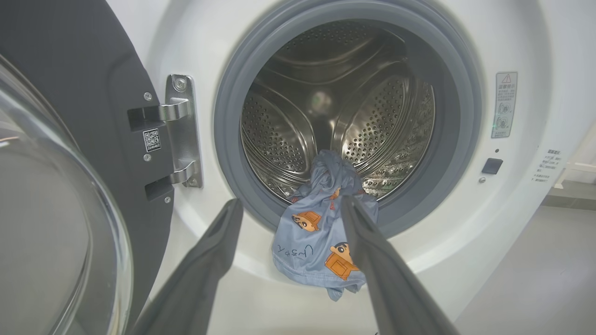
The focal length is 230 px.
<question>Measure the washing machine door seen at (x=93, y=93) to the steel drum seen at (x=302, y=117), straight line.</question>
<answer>~0.498 m.</answer>
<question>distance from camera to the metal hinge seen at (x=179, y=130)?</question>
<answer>~0.270 m.</answer>
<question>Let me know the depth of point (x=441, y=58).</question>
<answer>~0.245 m.</answer>
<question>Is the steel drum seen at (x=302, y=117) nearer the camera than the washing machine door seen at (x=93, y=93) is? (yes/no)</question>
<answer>No.</answer>
